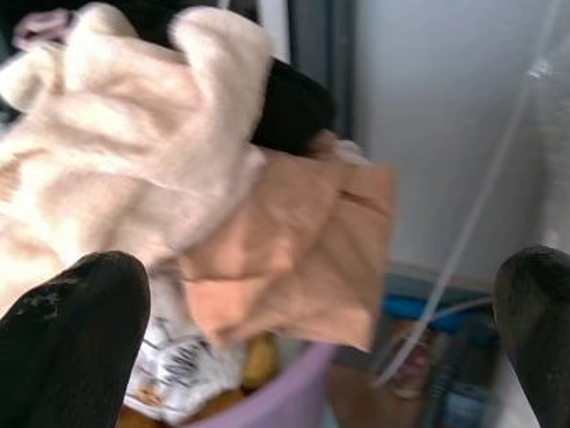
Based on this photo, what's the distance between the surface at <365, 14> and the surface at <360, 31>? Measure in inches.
1.0 inches
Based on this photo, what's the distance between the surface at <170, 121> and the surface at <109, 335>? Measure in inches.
9.6 inches
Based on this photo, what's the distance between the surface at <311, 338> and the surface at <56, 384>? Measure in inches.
12.4 inches
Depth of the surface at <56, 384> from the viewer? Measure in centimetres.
6.5 centimetres
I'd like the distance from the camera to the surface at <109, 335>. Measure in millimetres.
86 millimetres
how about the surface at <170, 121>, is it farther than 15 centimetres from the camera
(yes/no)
Yes
